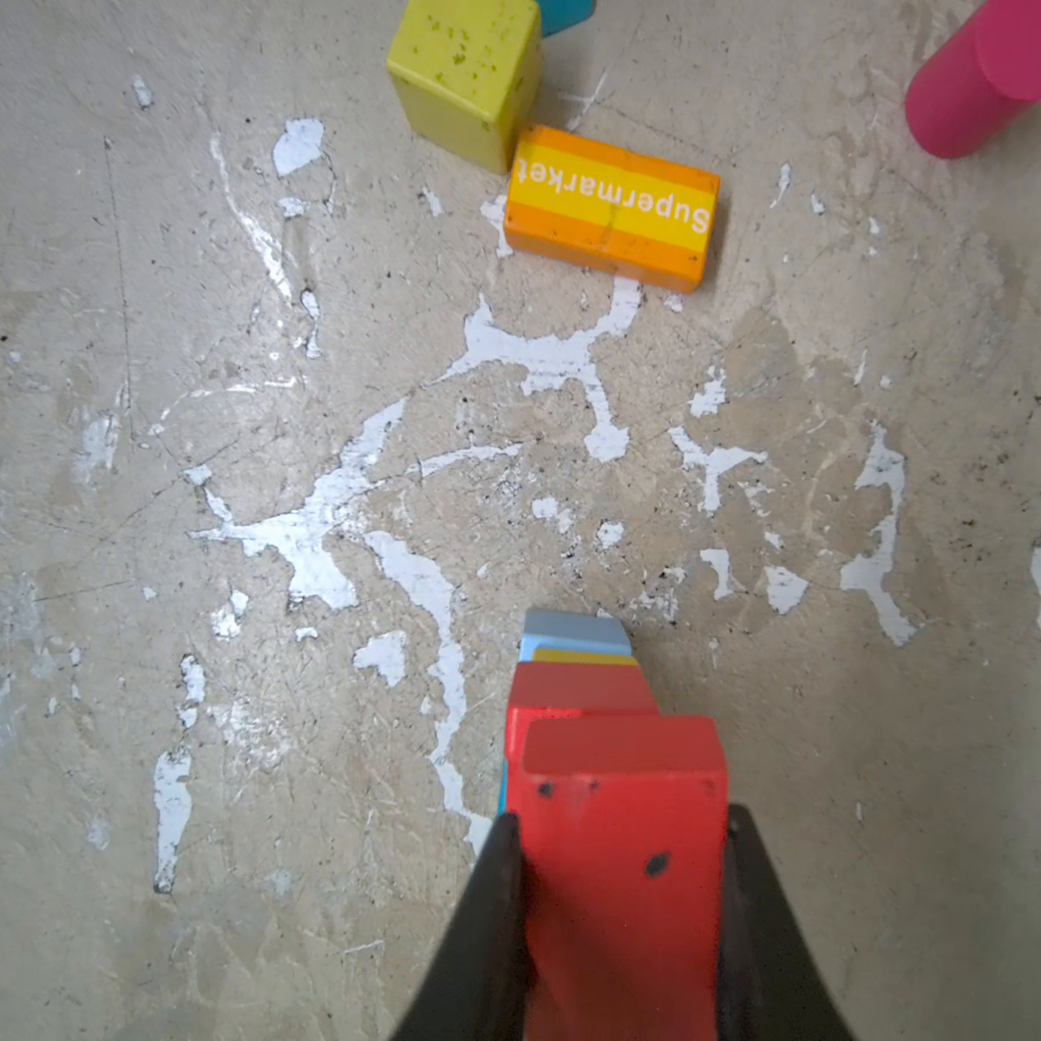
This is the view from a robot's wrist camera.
Query: Please compute the straight-line distance between the red block at (621,782) and the orange block at (604,207). I need it in millimeters. Return JSON.
Result: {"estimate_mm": 143}
Query: which is deeper the orange block at (604,207) or the red block at (621,782)
Return JSON.
Result: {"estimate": "orange block"}
Query: At what distance from the camera does the yellow block at (465,67) appear? I need it in millimeters. Return JSON.
Result: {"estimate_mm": 145}
Query: How far apart are the blue block at (586,634) and the yellow block at (465,67) in real space, point to point? I need it in millimeters. Return JSON.
Result: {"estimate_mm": 139}
Query: Determine the length of the orange block at (604,207). I need it in millimeters. Return JSON.
Result: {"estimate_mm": 58}
